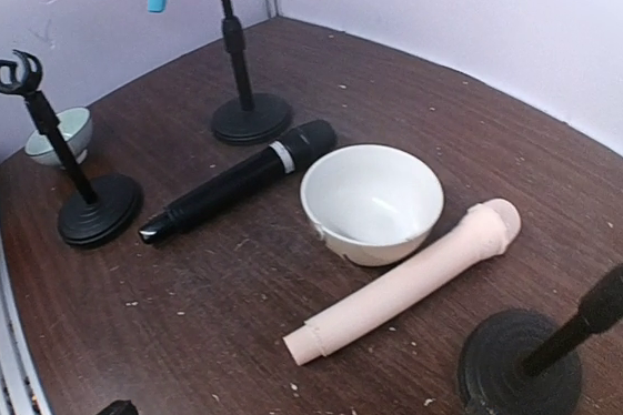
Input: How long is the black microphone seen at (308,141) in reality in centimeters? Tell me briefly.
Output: Looks like 23.3 cm.
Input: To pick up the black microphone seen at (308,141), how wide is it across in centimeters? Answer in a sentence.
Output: I'd estimate 3.4 cm.
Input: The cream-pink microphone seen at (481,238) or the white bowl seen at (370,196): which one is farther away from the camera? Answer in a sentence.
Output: I think the white bowl.
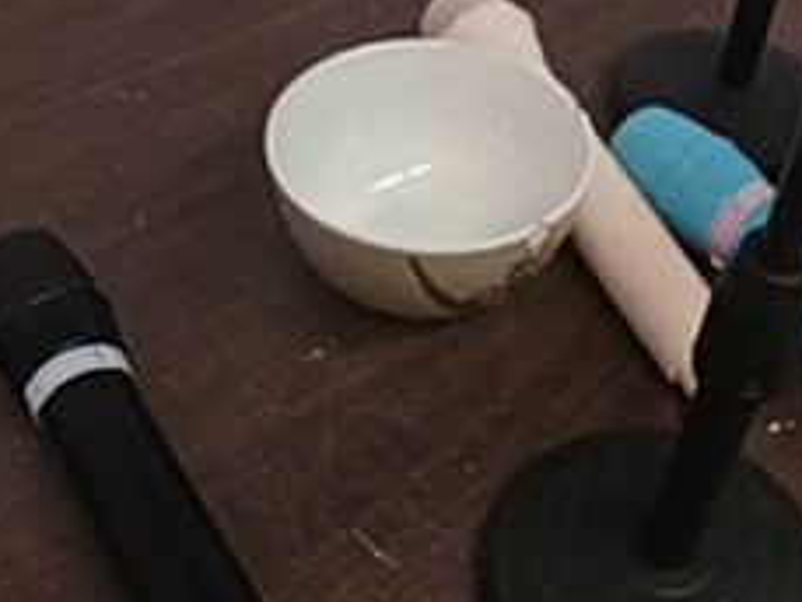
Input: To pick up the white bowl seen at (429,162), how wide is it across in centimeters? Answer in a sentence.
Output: I'd estimate 11.7 cm.
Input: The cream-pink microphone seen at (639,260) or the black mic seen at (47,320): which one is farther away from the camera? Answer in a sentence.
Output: I think the cream-pink microphone.
